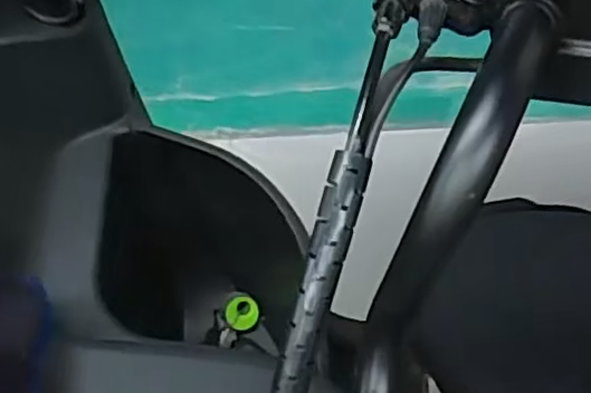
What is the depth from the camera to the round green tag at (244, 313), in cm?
63.6
